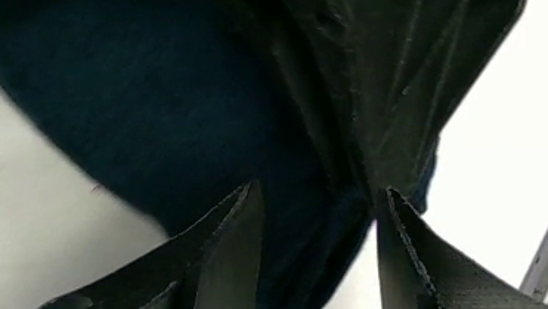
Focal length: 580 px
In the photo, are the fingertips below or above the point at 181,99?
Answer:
Below
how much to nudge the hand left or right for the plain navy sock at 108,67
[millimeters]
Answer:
Left 67 mm
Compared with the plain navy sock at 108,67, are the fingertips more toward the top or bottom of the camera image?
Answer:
Bottom
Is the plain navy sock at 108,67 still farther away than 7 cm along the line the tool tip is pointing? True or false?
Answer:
False
